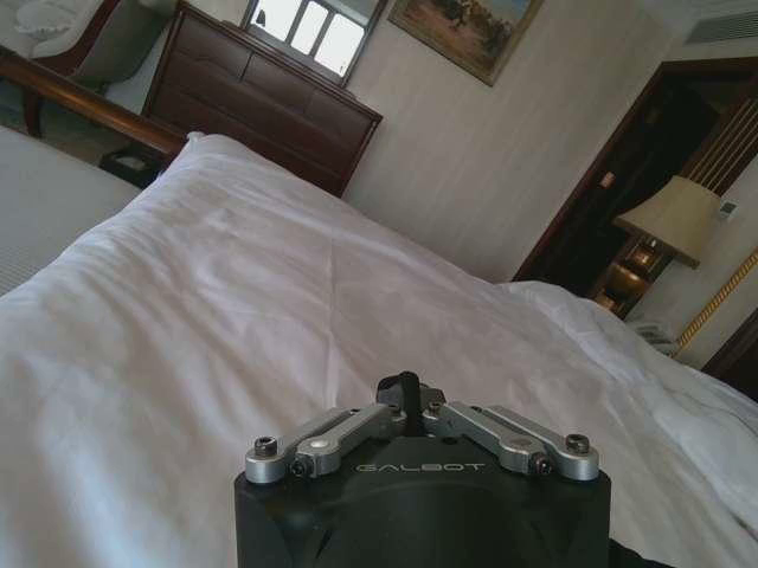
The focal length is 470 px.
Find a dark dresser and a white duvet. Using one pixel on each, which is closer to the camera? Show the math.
Dark dresser: pixel (219, 83), depth ~ 241.5 cm
White duvet: pixel (238, 307), depth ~ 54.1 cm
Depths: 54.1 < 241.5
Answer: white duvet
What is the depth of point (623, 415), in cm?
88.2
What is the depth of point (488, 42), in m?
2.937
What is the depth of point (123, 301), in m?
0.446
